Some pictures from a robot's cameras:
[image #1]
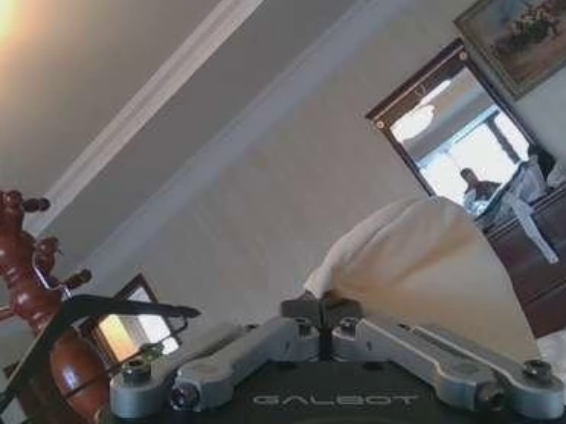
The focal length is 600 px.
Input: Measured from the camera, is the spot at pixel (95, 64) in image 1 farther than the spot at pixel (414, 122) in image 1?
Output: Nope
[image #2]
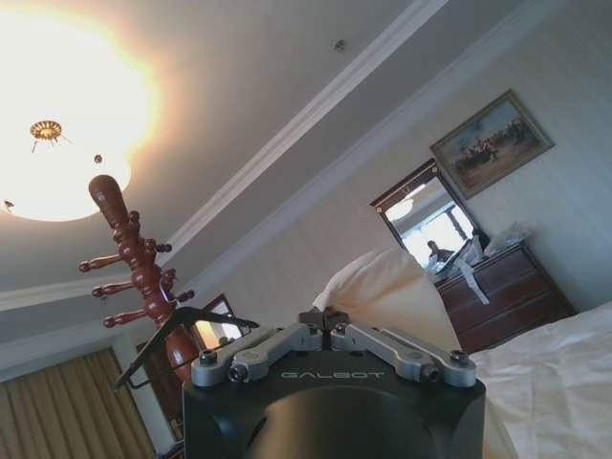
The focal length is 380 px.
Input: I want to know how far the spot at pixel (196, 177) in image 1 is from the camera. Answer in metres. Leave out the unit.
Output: 4.58
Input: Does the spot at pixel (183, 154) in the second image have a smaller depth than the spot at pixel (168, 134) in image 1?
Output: Yep
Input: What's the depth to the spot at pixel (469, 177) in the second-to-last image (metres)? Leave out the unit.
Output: 3.60
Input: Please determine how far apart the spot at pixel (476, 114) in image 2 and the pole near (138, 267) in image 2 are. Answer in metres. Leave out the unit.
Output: 3.28
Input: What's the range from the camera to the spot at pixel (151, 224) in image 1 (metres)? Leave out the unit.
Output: 4.89
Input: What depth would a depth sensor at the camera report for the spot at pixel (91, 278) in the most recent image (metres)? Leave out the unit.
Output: 3.79
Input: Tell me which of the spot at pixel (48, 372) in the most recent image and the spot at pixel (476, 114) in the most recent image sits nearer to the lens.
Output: spot at pixel (476, 114) in the most recent image
